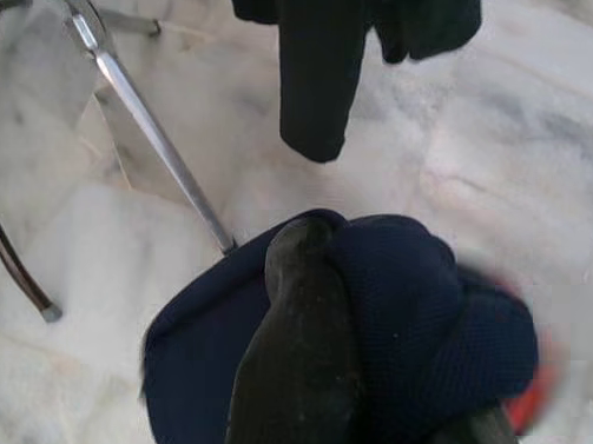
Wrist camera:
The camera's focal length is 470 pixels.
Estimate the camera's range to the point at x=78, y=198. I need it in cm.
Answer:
82.1 cm
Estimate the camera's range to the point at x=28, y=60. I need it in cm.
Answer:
90.3 cm
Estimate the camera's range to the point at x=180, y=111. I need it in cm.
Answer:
83.4 cm
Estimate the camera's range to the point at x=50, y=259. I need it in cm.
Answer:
80.1 cm
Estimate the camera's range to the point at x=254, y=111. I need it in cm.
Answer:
81.2 cm
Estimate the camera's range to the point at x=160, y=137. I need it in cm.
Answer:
59.1 cm
